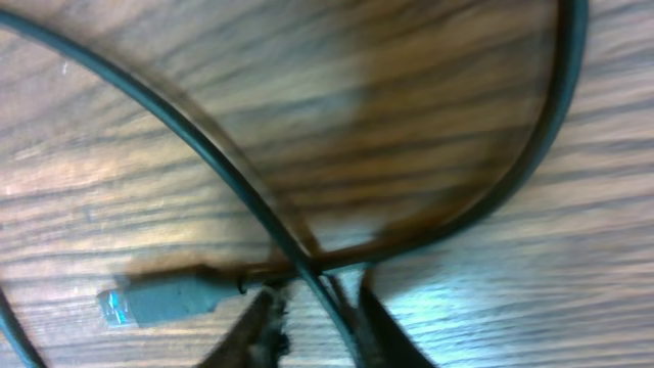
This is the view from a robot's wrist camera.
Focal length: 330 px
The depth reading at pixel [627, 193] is seven centimetres.
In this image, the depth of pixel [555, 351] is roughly nine centimetres.
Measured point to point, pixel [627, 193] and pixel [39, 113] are fourteen centimetres apart.
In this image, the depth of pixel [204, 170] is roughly nine centimetres.
